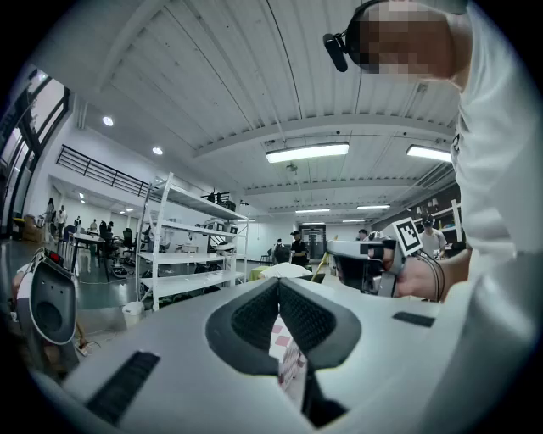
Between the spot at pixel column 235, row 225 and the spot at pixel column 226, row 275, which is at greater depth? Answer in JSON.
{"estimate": "spot at pixel column 235, row 225"}
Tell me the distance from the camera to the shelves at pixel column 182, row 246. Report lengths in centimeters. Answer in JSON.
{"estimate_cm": 439}
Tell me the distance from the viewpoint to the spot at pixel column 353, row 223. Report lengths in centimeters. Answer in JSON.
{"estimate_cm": 524}
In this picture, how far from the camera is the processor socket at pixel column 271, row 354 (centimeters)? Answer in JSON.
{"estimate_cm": null}
